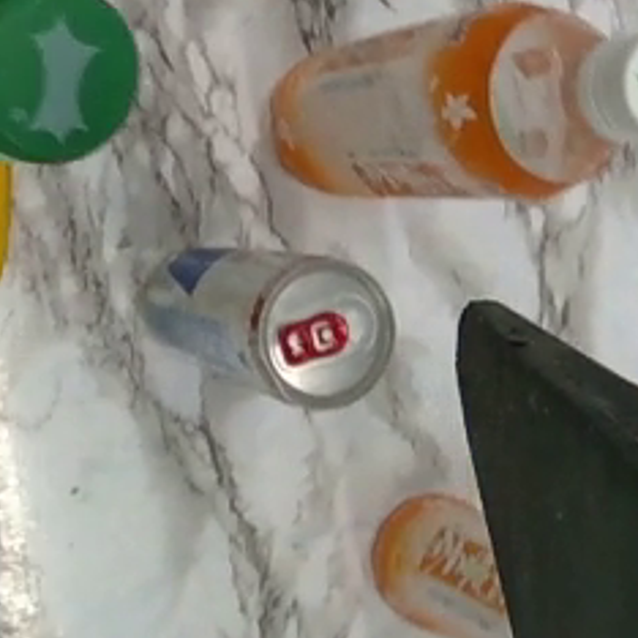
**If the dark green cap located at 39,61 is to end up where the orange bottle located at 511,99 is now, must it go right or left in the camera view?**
right

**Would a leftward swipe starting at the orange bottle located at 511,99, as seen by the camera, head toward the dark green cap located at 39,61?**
yes

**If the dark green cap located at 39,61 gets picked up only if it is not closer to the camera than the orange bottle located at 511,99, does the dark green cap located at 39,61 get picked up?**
no

